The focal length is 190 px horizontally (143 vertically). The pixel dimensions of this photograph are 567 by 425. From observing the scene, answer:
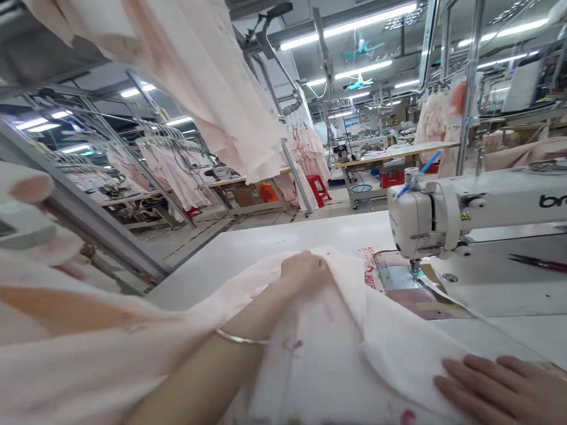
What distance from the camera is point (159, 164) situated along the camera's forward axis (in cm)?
259.8

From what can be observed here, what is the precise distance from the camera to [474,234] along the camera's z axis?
345 mm

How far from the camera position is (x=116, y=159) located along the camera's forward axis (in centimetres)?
268.8

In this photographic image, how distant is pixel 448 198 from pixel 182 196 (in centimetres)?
288.5

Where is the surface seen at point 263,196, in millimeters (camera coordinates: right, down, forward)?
(-294, -329, 3145)

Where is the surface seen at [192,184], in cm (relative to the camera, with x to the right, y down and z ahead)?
(-101.1, -42.6, 241.2)

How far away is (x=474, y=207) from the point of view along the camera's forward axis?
15.4 cm

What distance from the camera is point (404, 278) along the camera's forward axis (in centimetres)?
30.3

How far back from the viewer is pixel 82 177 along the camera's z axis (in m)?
3.42

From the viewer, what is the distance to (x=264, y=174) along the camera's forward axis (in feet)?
1.91

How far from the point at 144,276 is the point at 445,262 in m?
0.73

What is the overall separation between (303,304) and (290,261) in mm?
96

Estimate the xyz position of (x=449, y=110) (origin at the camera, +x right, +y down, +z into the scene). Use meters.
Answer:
(1.609, -1.328, 1.561)

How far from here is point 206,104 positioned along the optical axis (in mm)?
418

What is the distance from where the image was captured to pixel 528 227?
1.045 feet
